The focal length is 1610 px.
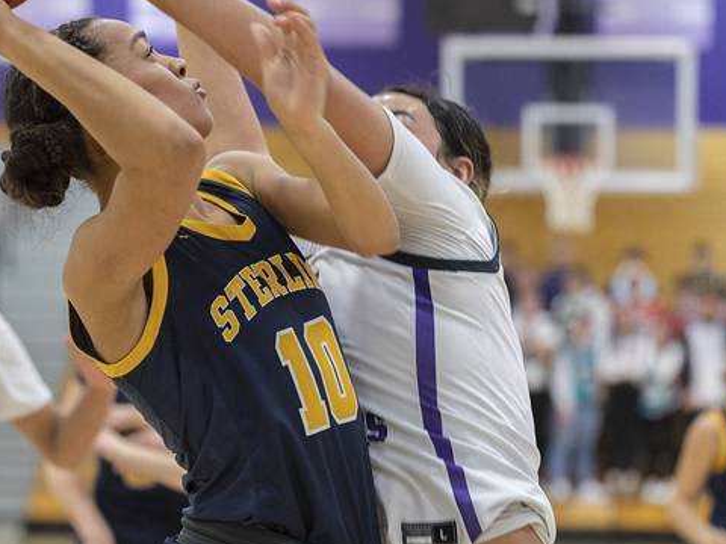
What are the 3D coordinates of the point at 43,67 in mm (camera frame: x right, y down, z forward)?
(-477, -306, 2381)

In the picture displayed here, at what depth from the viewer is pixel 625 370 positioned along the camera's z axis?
12.2m

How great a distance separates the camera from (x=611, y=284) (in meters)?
13.9

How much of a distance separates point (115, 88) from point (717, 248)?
569 inches

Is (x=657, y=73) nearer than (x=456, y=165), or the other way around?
(x=456, y=165)

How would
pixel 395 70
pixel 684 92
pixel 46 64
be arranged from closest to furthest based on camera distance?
1. pixel 46 64
2. pixel 684 92
3. pixel 395 70

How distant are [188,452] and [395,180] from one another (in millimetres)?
578

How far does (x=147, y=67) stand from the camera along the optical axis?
261cm

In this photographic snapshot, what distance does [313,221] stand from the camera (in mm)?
2812

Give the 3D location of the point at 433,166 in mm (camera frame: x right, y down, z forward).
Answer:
(121, -181, 2779)

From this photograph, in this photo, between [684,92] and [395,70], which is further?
[395,70]

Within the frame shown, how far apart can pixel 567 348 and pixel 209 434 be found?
976 centimetres

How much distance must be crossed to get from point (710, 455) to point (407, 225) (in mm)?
3492

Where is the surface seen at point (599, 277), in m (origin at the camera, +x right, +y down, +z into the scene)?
(2.34, 0.05, 16.00)

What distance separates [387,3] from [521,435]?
1372 cm

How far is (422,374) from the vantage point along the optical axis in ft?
9.19

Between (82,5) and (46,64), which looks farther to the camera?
(82,5)

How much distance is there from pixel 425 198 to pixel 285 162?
1300 cm

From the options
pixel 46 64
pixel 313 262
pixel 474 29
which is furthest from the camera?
pixel 474 29

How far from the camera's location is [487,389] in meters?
2.84

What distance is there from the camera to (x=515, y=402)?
2886 mm

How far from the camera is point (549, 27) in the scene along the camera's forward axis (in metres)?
15.2

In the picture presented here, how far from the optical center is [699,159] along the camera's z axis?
16.1 meters
